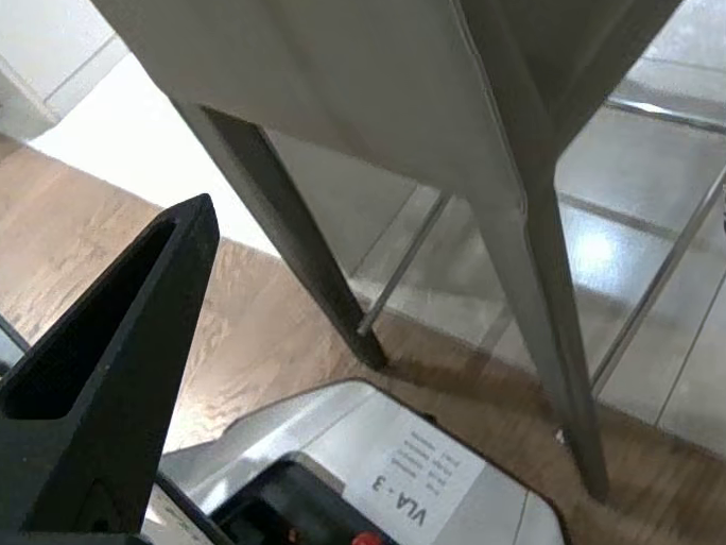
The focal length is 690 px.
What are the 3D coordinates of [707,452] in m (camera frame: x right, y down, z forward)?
(0.387, 0.202, 0.753)

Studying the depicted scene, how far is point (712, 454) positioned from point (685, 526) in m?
0.087

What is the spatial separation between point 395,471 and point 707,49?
88.1 cm

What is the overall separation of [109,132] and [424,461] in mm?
1234

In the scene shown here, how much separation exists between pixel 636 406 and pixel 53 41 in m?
1.504

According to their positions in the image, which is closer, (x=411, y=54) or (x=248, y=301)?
(x=411, y=54)

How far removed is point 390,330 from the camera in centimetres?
100.9

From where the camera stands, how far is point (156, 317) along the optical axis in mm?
96

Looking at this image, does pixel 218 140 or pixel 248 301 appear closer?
pixel 218 140

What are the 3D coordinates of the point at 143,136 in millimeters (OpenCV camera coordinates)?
(-474, -296, 1518)

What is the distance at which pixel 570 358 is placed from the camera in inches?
20.82

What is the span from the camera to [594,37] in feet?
1.201

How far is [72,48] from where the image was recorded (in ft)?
5.484

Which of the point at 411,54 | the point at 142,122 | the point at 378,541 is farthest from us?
the point at 142,122

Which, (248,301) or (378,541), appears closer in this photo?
(378,541)

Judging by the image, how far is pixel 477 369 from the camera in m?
0.921

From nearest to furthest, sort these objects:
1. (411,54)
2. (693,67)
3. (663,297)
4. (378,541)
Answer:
1. (411,54)
2. (378,541)
3. (663,297)
4. (693,67)

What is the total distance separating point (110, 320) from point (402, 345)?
902 mm

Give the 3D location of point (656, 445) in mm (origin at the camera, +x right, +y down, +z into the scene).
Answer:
(339, 200, 779)

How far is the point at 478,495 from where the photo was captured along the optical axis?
0.615 metres

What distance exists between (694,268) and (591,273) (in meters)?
0.134

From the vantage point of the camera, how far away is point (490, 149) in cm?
33.3

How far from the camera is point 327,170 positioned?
0.970 meters
